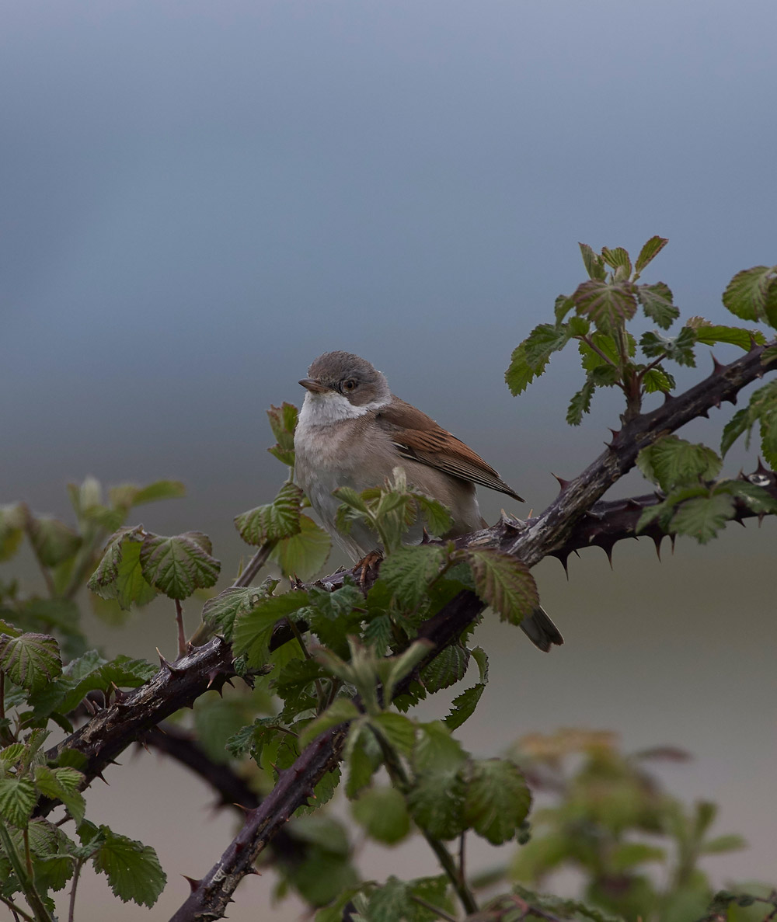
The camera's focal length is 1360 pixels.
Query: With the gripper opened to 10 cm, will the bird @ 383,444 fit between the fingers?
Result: yes
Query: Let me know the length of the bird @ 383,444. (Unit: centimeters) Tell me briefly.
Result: Roughly 12.8 cm at its longest.
